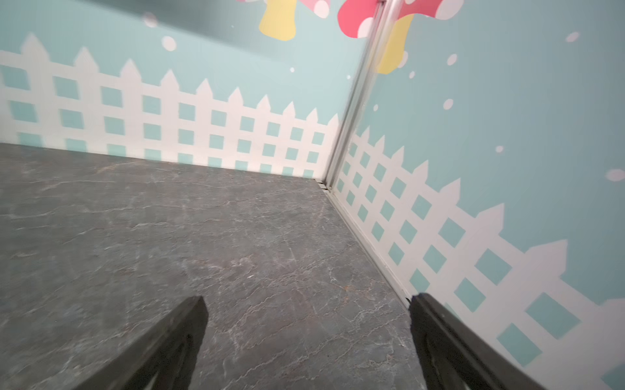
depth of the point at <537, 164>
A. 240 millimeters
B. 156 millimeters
A
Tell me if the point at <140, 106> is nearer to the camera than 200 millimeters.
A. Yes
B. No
B
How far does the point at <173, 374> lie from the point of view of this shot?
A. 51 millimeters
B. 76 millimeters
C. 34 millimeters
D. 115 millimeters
B
